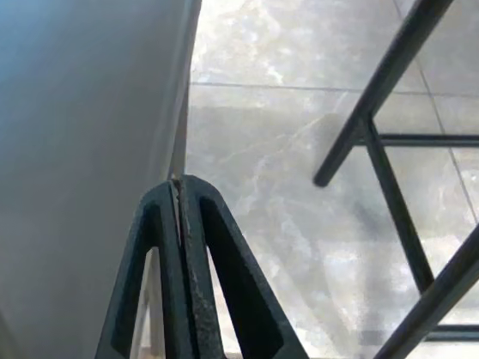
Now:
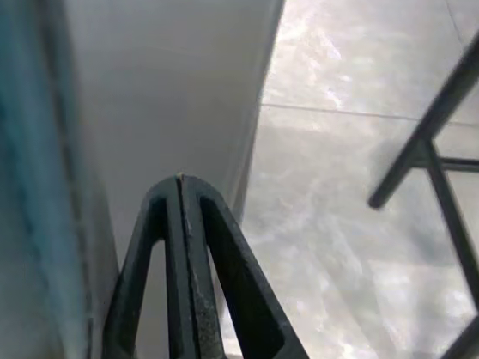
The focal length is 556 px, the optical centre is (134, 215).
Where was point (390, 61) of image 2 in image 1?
[328, 31]
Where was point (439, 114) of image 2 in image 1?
[379, 92]
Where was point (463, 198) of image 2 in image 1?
[402, 174]
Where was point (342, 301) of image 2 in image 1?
[292, 284]
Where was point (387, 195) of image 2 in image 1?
[332, 173]
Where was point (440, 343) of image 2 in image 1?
[388, 319]
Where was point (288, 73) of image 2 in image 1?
[227, 49]
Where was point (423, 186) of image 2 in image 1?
[365, 162]
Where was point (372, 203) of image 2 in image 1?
[318, 181]
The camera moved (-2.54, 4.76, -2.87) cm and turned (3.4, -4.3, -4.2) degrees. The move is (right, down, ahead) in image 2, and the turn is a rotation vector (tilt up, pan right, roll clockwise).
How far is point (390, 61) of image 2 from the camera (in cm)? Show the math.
In image 1: (328, 31)
Lens distortion: small
Corrected for the turn = (328, 31) rotated by (-3.4, 4.3, 4.2) degrees = (384, 78)
Shift in y = 78 - 61 = 17 px
Pixels from centre = 78 - 215 = -137 px
Depth = (focal length * move down - pixels from centre * move ahead) / shift = (556 * 4.76 - (-137) * (-2.87)) / 17 = (2646.56 - 393.19) / 17 = 2253.37 / 17 = 132.6 cm
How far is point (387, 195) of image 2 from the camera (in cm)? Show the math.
In image 1: (332, 173)
Lens distortion: small
Corrected for the turn = (332, 173) rotated by (-3.4, 4.3, 4.2) degrees = (381, 222)
Shift in y = 222 - 195 = 27 px
Pixels from centre = 222 - 215 = 7 px
Depth = (focal length * move down - pixels from centre * move ahead) / shift = (556 * 4.76 - 7 * (-2.87)) / 27 = (2646.56 - (-20.09)) / 27 = 2666.65 / 27 = 98.8 cm
